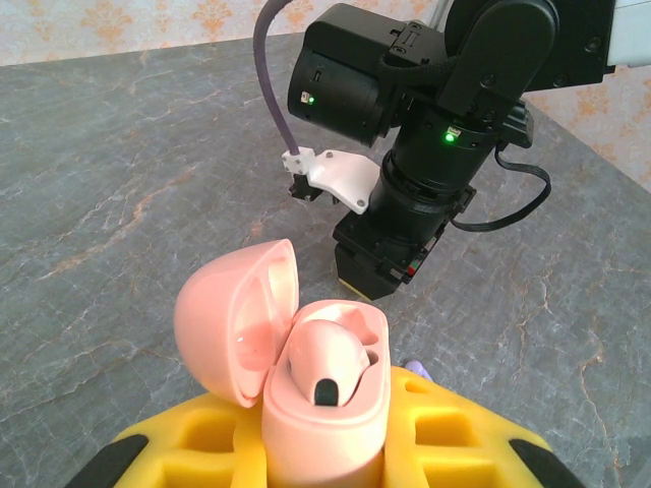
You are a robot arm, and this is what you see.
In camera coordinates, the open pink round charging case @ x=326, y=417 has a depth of 0.06 metres.
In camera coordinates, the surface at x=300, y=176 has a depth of 0.32 metres.
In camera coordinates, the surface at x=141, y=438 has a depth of 0.06 metres.
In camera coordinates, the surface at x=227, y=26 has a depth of 0.60 metres.
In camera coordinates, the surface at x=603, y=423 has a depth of 0.35 metres.
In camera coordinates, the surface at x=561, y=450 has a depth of 0.33 metres.
